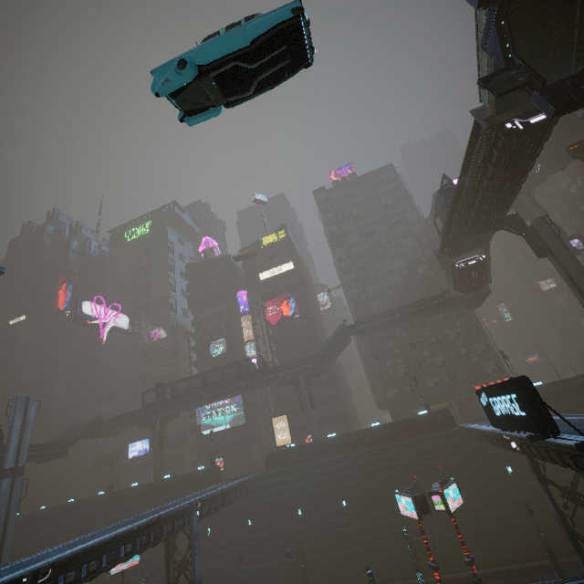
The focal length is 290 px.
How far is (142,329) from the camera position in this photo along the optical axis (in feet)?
239

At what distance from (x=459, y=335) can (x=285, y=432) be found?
3251 centimetres

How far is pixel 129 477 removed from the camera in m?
58.9

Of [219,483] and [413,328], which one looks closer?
[219,483]

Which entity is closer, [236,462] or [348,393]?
[236,462]

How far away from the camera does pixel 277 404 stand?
1994 inches

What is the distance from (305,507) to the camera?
1366 inches

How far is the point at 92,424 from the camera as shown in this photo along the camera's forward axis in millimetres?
45969

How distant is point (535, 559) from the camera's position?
27.4 metres

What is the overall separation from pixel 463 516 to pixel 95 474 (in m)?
68.7

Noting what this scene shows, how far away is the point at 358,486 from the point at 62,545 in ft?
90.3

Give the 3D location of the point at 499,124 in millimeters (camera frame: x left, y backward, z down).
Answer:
(-12708, -17875, -10250)

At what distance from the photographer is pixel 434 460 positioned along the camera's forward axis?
3234cm

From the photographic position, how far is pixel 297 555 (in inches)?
1256

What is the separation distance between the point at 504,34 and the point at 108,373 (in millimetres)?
85421

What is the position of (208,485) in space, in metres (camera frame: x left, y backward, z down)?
(11.23, -39.28, 26.09)

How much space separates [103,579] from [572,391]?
61.8 meters

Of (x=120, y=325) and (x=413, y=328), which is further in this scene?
(x=120, y=325)

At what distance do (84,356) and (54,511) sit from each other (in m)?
40.2

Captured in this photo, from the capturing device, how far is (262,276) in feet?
201

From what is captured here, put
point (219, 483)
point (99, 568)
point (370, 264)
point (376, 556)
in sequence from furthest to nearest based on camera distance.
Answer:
point (370, 264), point (219, 483), point (376, 556), point (99, 568)

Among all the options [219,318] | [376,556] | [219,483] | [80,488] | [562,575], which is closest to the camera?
[562,575]

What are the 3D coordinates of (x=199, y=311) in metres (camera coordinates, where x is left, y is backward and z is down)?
(20.50, -64.62, 4.34)
